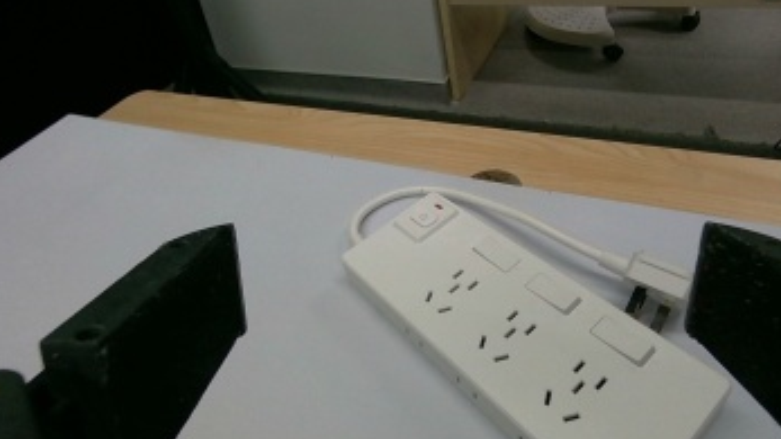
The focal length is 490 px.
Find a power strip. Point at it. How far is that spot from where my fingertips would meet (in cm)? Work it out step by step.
Where the fingertips would meet: pixel (458, 237), depth ≈ 11.2 cm
Power strip: pixel (530, 334), depth ≈ 26.0 cm
Forward = object depth − fingertip depth = 26.0 − 11.2 = 14.8 cm
Right of the fingertips ≈ 5.0 cm
Down from the fingertips ≈ 6.0 cm
Straight-line distance = √(forward² + right² + down²) = √(14.8² + 5.0² + 6.0²) = 16.7 cm
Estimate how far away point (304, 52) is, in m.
1.735
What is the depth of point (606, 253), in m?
0.293
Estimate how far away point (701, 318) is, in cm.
9.2
